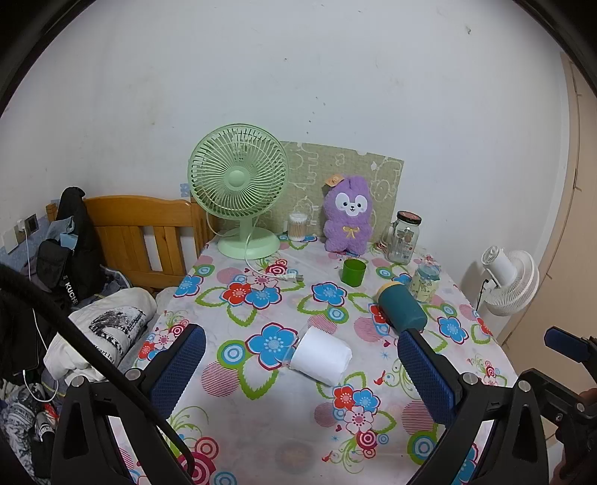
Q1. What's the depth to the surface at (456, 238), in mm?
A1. Seen from the camera, the surface at (456, 238) lies at a depth of 744mm.

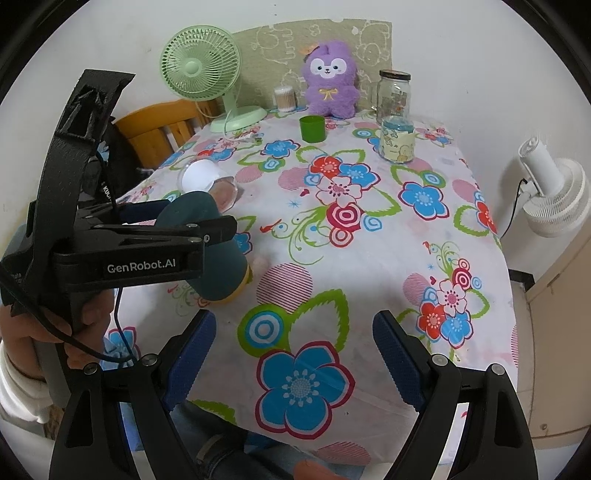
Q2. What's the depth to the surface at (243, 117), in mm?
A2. Seen from the camera, the surface at (243, 117) lies at a depth of 546mm.

